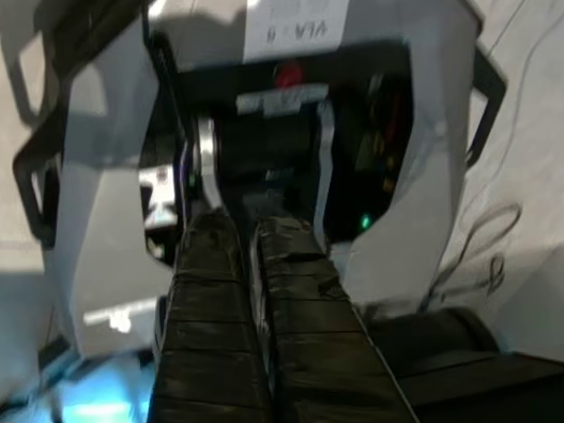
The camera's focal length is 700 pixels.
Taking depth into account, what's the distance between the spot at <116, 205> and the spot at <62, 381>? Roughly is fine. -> Roughly 835 millimeters.
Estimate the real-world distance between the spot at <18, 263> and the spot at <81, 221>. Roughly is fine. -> Roughly 448 millimeters.
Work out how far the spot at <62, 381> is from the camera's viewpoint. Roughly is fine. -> Roughly 1470 millimeters.
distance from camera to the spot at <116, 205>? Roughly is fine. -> Roughly 792 millimeters.
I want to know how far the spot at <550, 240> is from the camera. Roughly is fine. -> Roughly 1619 millimeters.
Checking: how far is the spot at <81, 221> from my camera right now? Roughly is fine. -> Roughly 793 millimeters.
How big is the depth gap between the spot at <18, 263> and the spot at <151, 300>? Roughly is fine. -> Roughly 236 millimeters.
